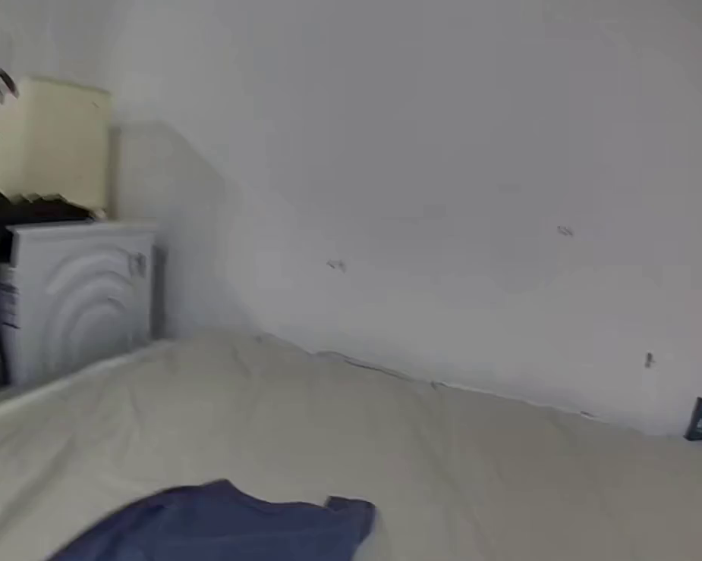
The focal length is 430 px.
Operator: Point column 473, row 287 — depth?
Robot: approximately 4.0 ft
Operator: Find the depth of point column 355, row 484.
Robot: approximately 1.9 ft
Operator: please estimate depth for point column 452, row 272
Robot: approximately 4.1 ft
